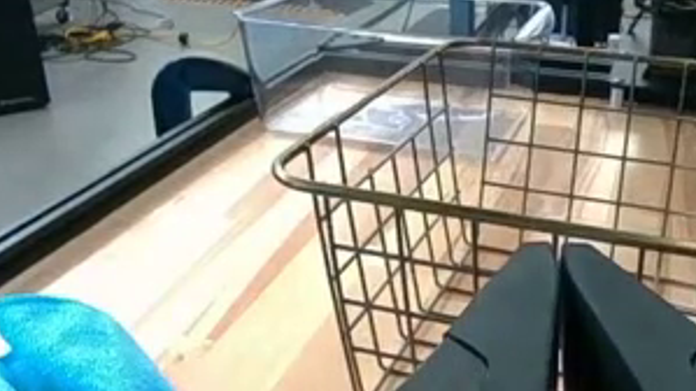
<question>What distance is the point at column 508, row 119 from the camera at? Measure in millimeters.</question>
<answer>614</answer>
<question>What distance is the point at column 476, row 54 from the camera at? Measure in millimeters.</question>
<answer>561</answer>
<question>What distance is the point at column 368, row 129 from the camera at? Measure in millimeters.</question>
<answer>624</answer>
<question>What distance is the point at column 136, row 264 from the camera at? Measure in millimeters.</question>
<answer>478</answer>
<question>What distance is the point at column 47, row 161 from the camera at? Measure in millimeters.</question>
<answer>2858</answer>
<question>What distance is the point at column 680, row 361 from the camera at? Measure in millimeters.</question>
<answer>66</answer>
